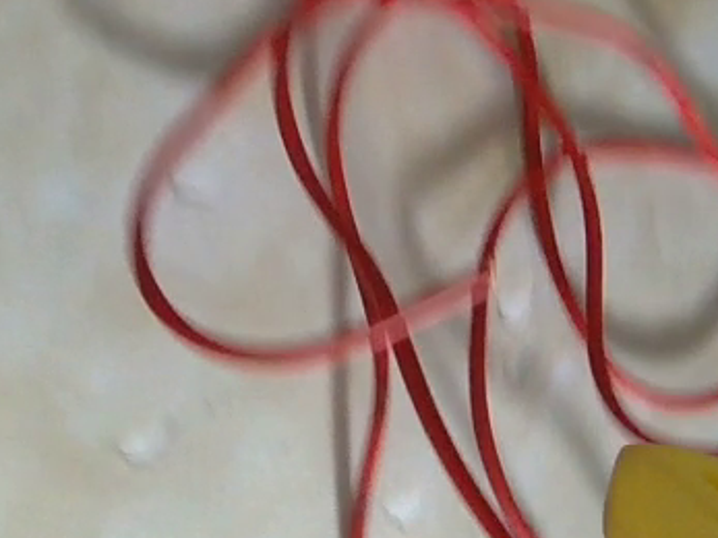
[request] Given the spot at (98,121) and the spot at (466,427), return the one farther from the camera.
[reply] spot at (466,427)
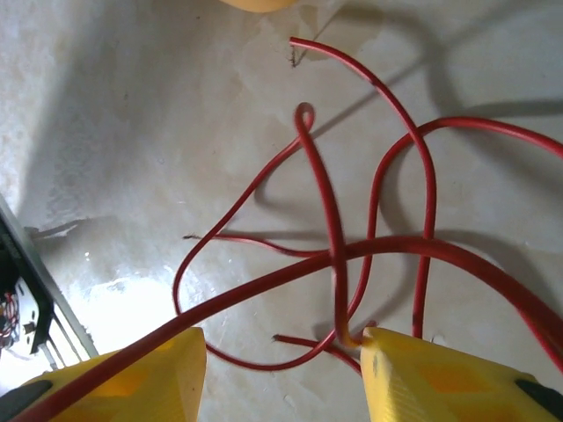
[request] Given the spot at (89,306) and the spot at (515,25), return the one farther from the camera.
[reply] spot at (89,306)
